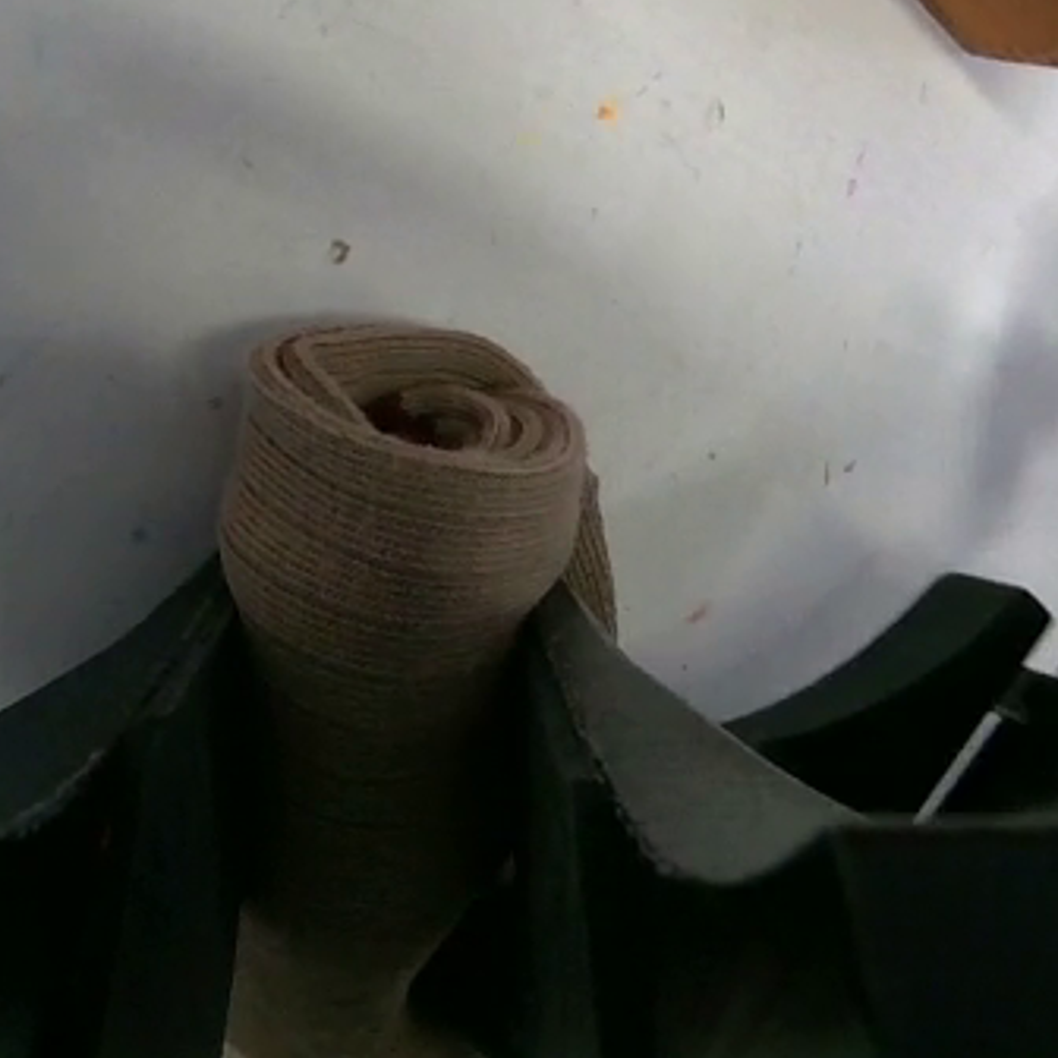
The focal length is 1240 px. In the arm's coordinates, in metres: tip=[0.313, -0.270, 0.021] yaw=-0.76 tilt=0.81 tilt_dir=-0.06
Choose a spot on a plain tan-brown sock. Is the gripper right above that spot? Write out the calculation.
Plain tan-brown sock: pixel (395, 499)
Spot straight below the gripper: (323, 533)
Gap right in the picture ≈ -0.017 m, ignoring height (the point only appears right of the landing spot because of the viewpoint)
Gap up in the picture ≈ 0.025 m
Picture right, in the arm's axes = (cos(yaw), sin(yaw)) = (cos(-0.76), sin(-0.76)) = (0.725, -0.689)
Picture up, in the arm's axes = (-sin(yaw), cos(yaw)) = (0.689, 0.725)
Move = gap right · picture right + gap up · picture up = -0.017 · (0.725, -0.689) + 0.025 · (0.689, 0.725) = (0.005, 0.030) m
New position = tip + move = (0.313, -0.270) + (0.005, 0.030) = (0.318, -0.240) m
Length of the move = √(0.005² + 0.030²) = 0.030 m
Lined up (within 0.02 m)? 0.030 ≥ 0.02, so no
